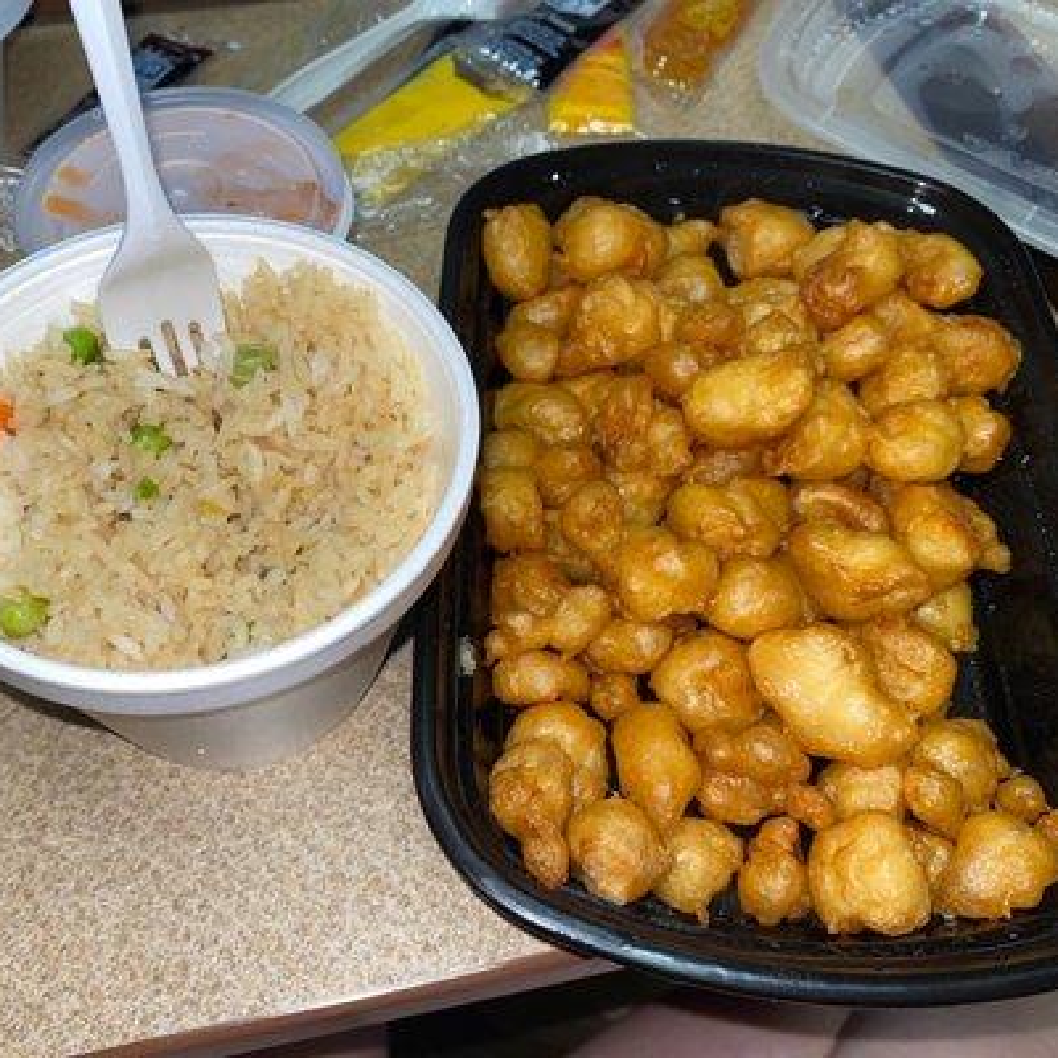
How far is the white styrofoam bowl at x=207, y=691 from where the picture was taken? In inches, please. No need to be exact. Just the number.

16

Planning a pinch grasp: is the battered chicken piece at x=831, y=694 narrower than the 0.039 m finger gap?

Yes.

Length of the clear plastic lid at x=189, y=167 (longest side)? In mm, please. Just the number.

83

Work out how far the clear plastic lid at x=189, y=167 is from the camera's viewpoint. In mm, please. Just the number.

543

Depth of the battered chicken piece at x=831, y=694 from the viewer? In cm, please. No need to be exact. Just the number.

45

